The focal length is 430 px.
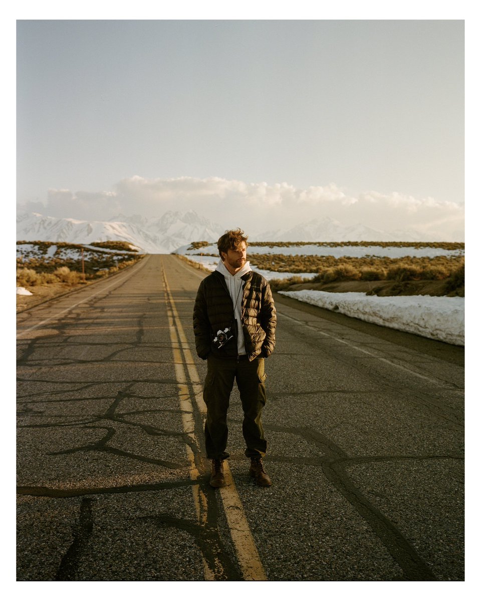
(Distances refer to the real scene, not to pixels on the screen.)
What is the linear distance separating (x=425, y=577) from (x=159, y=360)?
563 cm

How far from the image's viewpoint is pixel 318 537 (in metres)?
2.68

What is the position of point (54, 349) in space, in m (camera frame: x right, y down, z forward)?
(-3.58, 0.94, 8.36)

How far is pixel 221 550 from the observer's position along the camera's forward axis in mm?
2527

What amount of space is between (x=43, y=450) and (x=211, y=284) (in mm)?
2204

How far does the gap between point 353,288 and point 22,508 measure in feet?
58.4

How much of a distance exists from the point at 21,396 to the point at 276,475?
12.1 feet

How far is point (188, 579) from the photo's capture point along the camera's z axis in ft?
7.57

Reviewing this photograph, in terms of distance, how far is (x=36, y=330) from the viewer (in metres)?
10.3

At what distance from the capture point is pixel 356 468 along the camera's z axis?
362cm

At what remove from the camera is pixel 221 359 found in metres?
3.44

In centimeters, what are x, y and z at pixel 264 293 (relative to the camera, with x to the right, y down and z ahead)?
(20, -6, 353)

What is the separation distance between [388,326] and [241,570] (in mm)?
10551

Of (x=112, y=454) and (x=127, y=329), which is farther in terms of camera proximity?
(x=127, y=329)

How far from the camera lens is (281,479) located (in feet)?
11.3

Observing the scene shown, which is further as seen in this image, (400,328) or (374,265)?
(374,265)

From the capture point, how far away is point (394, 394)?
5746mm

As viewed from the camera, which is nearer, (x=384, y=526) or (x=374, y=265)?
(x=384, y=526)

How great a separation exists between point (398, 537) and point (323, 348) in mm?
6101

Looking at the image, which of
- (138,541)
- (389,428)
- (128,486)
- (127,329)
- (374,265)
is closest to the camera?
(138,541)

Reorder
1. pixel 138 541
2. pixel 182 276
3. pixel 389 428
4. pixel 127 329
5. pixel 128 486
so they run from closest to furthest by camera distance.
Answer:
pixel 138 541
pixel 128 486
pixel 389 428
pixel 127 329
pixel 182 276

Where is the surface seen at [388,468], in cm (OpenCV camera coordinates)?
(125, 142, 366)

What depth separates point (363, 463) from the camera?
371 centimetres
